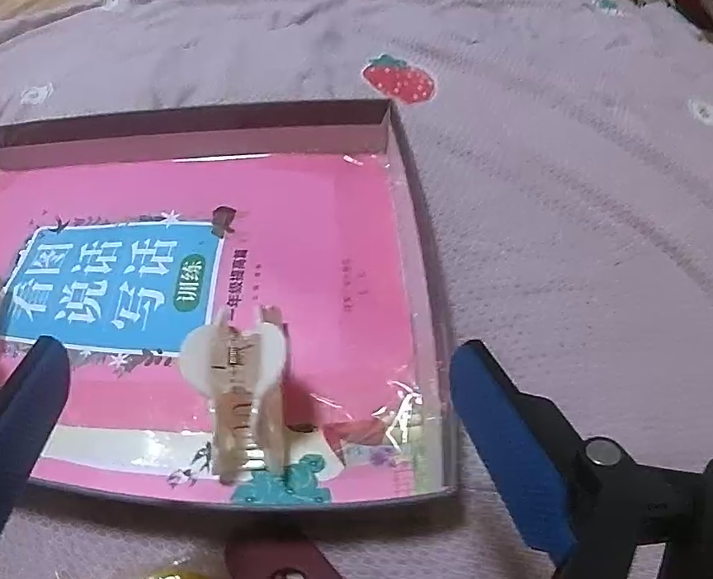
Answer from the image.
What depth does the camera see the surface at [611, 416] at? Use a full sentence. In this image, the depth of the surface at [611, 416] is roughly 0.200 m.
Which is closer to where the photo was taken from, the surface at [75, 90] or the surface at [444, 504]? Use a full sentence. Depth-wise, of the surface at [75, 90] and the surface at [444, 504], the nearer is the surface at [444, 504].
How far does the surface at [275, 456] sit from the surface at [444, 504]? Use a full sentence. In the real scene, the surface at [444, 504] and the surface at [275, 456] are separated by 0.067 m, point to point.
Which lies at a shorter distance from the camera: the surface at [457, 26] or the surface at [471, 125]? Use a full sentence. Depth-wise, of the surface at [457, 26] and the surface at [471, 125], the nearer is the surface at [471, 125].
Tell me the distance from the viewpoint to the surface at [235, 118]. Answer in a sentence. The distance from the camera to the surface at [235, 118] comes out to 0.290 m.
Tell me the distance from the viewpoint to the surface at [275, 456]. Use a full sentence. Relative to the camera, the surface at [275, 456] sits at a depth of 0.177 m.
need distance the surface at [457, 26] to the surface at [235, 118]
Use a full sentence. The 3D distance between the surface at [457, 26] and the surface at [235, 118] comes to 0.263 m.
